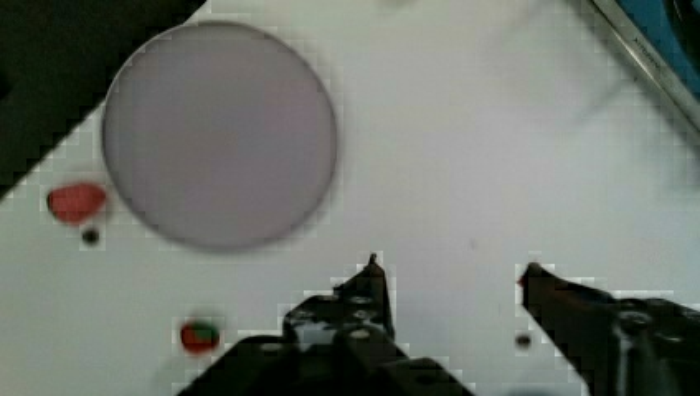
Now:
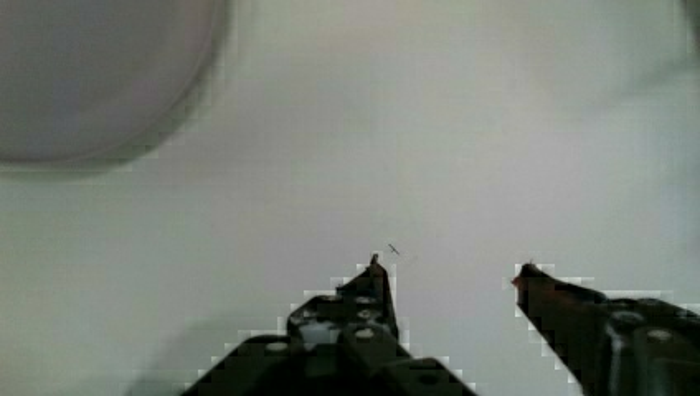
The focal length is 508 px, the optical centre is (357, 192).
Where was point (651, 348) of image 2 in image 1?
on the gripper
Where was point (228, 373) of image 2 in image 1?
on the gripper
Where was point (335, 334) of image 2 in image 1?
on the gripper
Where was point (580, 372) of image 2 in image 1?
on the gripper
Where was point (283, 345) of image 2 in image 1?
on the gripper
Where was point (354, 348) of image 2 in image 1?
on the gripper
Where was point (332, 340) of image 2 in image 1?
on the gripper
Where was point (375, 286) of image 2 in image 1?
on the gripper
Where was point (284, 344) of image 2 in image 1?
on the gripper
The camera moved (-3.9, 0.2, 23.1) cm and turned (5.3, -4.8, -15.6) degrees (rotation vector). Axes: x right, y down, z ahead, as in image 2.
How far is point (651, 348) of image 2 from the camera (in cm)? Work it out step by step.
Same point in image 1: it moves with the camera, so can't triangulate
Estimated depth ≈ 10.7 cm
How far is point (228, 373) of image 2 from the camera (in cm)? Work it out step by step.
Same point in image 1: it moves with the camera, so can't triangulate
Estimated depth ≈ 9.4 cm
